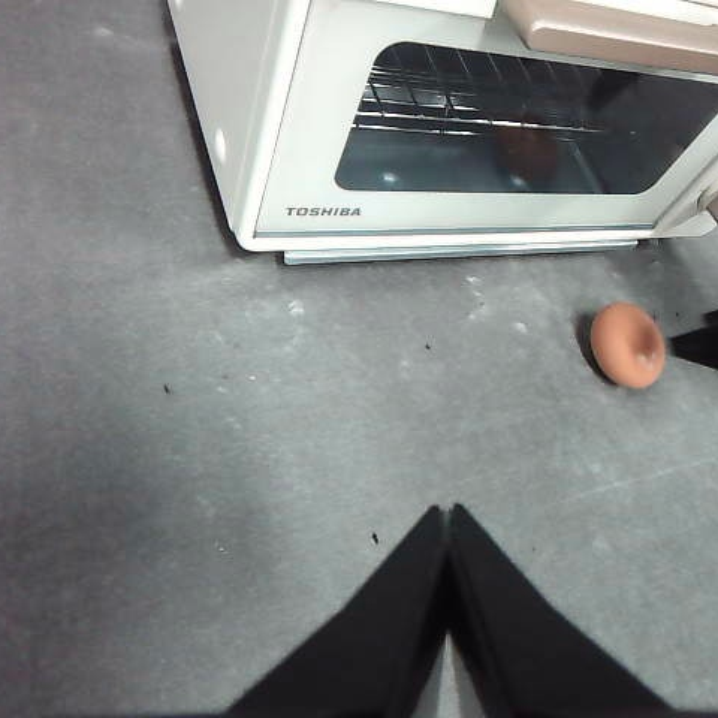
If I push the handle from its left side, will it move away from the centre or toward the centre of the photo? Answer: away from the centre
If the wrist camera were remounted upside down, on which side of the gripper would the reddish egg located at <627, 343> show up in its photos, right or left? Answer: left
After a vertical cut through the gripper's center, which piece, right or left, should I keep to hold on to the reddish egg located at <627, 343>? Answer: right
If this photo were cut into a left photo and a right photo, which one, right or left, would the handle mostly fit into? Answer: right
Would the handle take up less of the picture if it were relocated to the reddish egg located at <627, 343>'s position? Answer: yes
